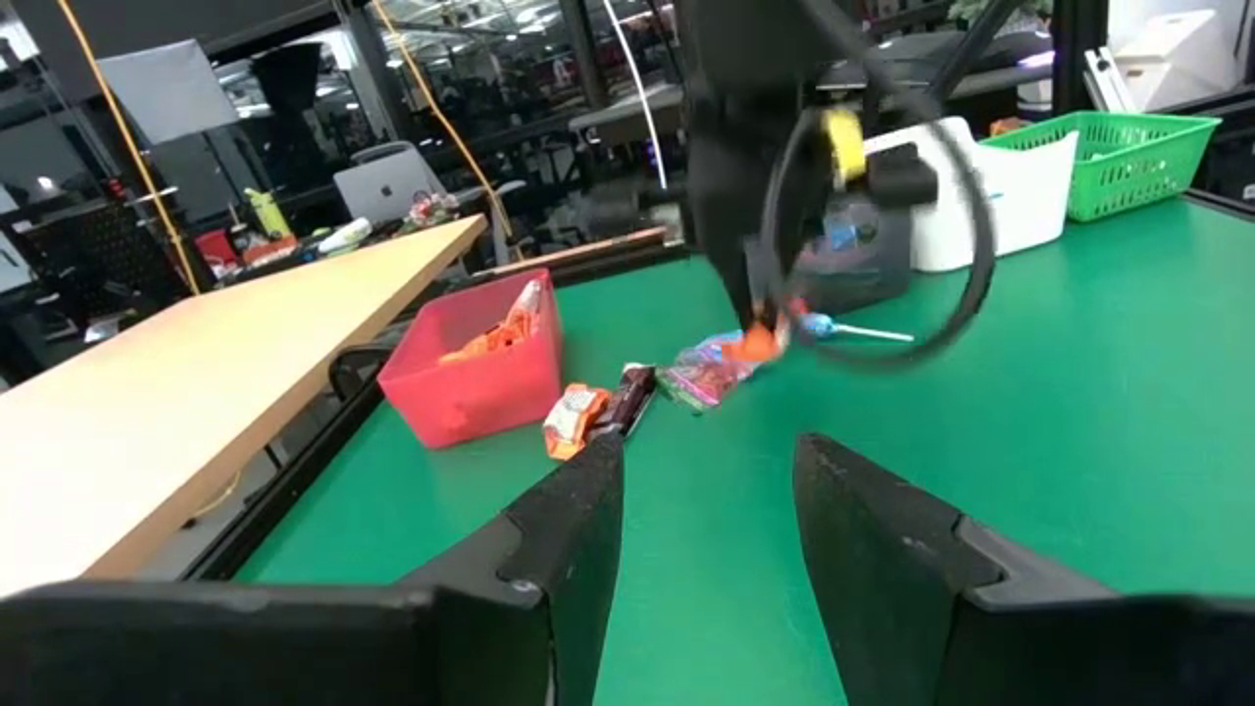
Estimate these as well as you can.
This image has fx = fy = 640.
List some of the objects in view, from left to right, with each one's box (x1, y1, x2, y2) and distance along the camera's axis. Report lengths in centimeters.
1. silver laptop: [333, 149, 445, 224], 228.2 cm
2. red plastic bin: [378, 269, 563, 449], 46.2 cm
3. orange snack packet: [543, 382, 610, 461], 42.0 cm
4. clear plastic candy bag: [659, 331, 761, 412], 45.4 cm
5. white plastic bin: [867, 118, 1079, 273], 48.9 cm
6. green plastic basket: [984, 112, 1222, 222], 49.4 cm

